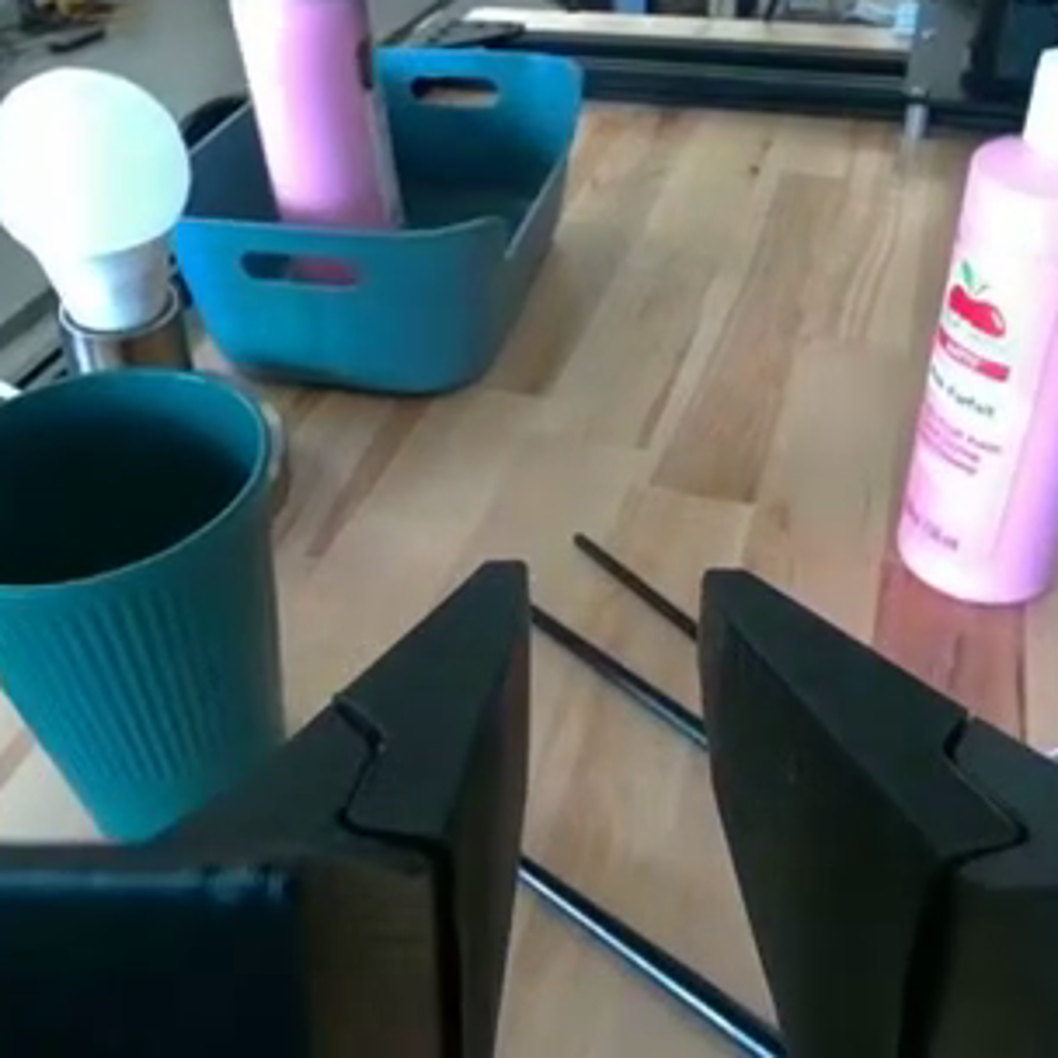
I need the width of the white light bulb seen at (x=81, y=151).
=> 5.6cm
